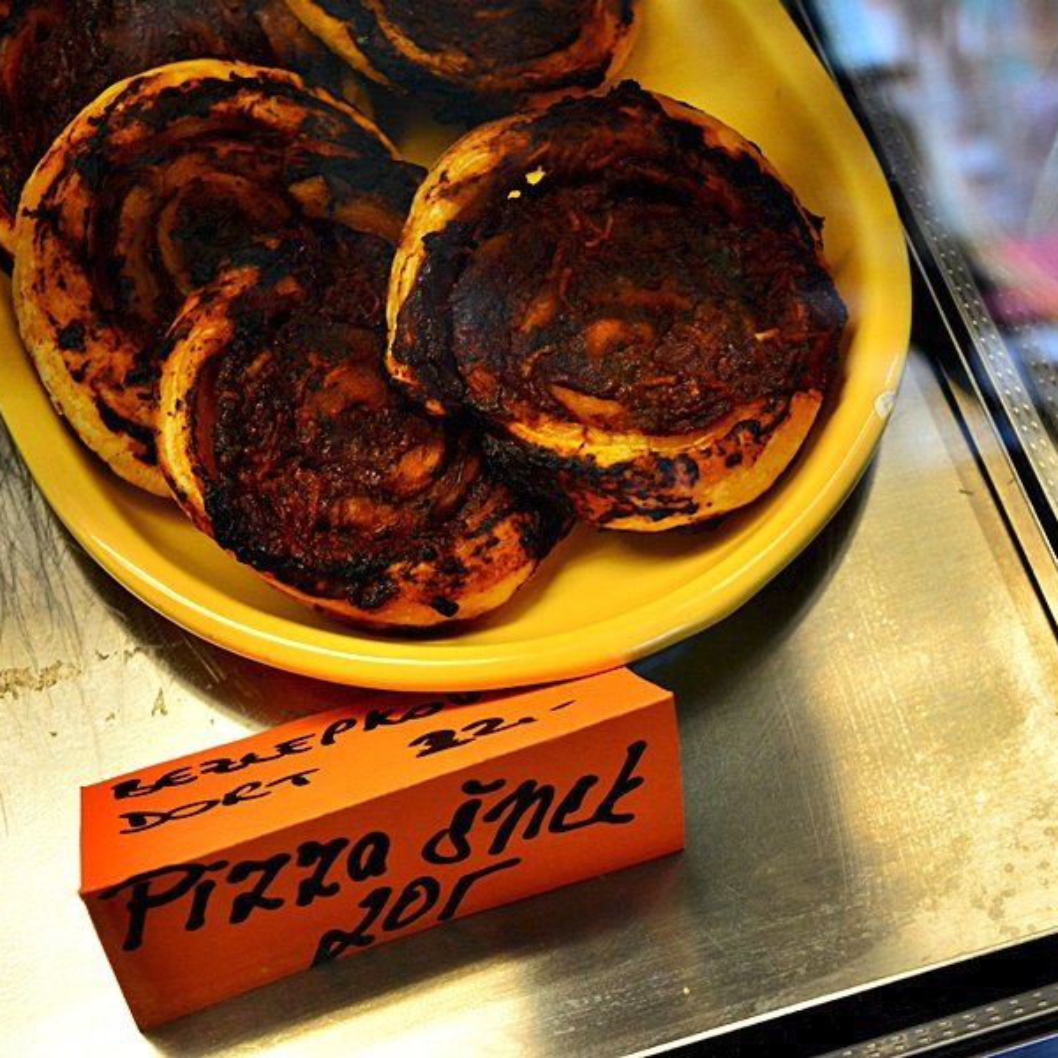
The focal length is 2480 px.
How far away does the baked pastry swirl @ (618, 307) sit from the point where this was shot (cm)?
It's 59.5 cm away.
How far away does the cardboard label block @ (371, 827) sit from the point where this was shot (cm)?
It's 54.6 cm away.
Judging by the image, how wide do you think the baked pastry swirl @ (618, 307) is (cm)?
10.9 cm or so.
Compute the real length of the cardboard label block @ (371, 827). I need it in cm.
Roughly 13.7 cm.
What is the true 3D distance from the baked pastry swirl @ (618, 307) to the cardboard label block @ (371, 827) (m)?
The distance is about 0.140 m.
